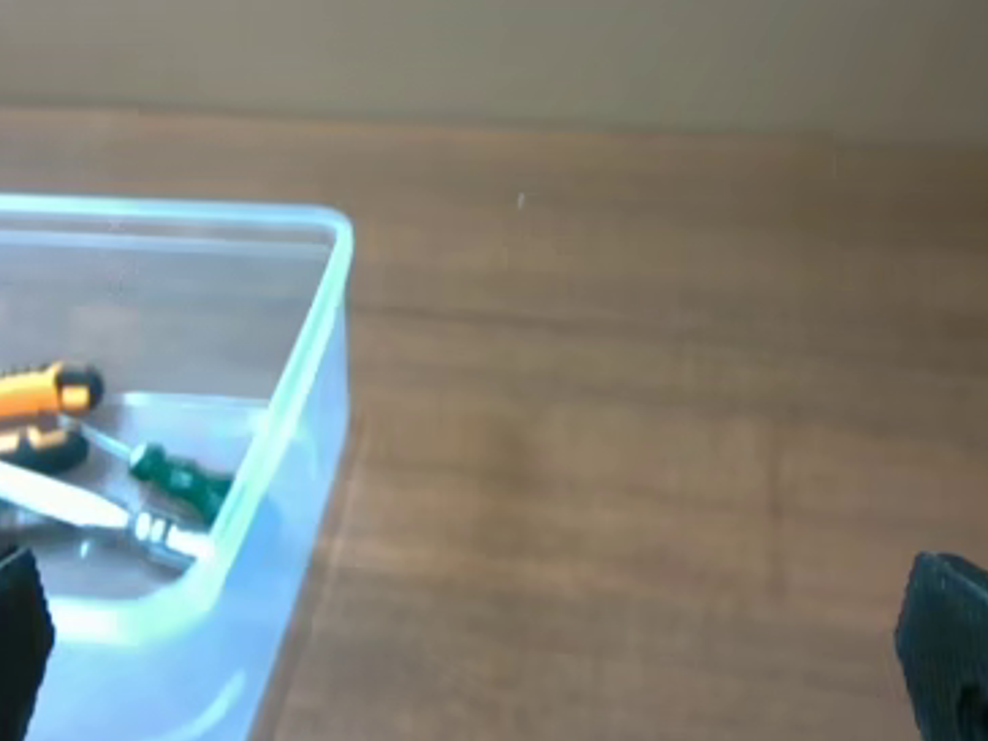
In the photo, the green screwdriver is found to the left of the gripper.
The remaining forward travel before the fingers are even with the green screwdriver is 202 mm.
